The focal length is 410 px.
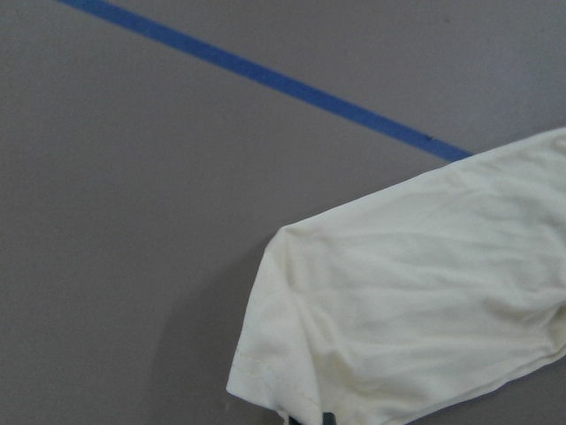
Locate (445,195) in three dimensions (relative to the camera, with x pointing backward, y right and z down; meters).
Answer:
(-0.224, 0.088, -0.011)

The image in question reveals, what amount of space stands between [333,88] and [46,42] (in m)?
0.151

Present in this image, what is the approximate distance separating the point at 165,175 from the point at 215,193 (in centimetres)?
2.6

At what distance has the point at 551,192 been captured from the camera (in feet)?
0.772

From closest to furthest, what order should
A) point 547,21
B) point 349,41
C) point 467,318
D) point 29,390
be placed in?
point 29,390, point 467,318, point 349,41, point 547,21

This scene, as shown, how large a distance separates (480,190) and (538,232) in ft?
0.133

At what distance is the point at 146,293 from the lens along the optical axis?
0.194m

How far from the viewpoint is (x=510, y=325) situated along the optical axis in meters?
0.217

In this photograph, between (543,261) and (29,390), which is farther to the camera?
(543,261)

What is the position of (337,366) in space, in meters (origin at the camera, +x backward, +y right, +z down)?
(-0.195, 0.026, 0.072)

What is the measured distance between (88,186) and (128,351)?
0.081 m

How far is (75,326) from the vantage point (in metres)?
0.187

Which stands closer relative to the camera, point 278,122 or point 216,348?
point 216,348

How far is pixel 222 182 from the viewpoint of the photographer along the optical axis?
0.210 m

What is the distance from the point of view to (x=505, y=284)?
21.7 cm

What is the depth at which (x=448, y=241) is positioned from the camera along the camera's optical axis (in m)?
0.217

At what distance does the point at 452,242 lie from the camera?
21.8 cm

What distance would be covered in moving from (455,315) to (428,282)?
2.3cm

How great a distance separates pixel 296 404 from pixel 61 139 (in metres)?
0.163

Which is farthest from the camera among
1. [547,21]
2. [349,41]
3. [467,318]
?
[547,21]

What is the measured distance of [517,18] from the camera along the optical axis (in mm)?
263

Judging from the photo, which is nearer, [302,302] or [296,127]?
[302,302]

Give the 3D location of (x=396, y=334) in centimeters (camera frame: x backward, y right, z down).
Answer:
(-20.3, 5.6, 5.9)
